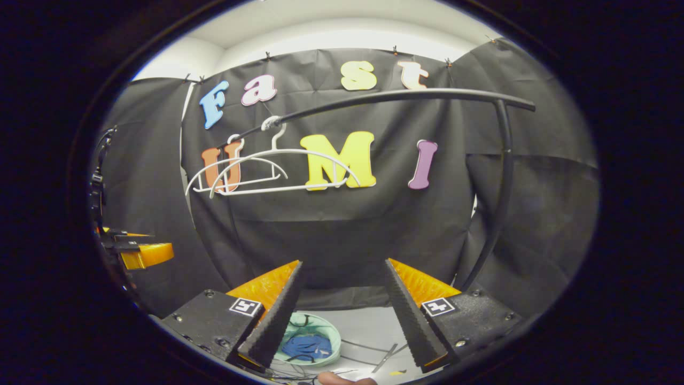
how far between the surface at (391, 125) and the surface at (336, 198)
Answer in m. Answer in JSON.
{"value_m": 0.507}
Compute the depth of the surface at (336, 198) in camera coordinates. Answer in m. Answer in JSON.
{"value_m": 0.837}
Can you tell me whether the surface at (321, 73) or the surface at (271, 267) is closer to the camera? Answer in JSON.
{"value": "surface at (321, 73)"}
Given the surface at (391, 125) and the surface at (272, 126), return the one farther from the camera. Answer in JSON.
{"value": "surface at (391, 125)"}
What's the camera depth reading for the surface at (224, 155)? Answer in m. Answer in JSON.
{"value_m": 0.767}
For the log: distance between the surface at (224, 155) and the surface at (321, 73)? Answer in m. Answer in JSON.
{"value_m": 0.752}
Estimate the distance that separates the surface at (350, 167) and the surface at (271, 267). Answer in m. Answer in JSON.
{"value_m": 0.801}
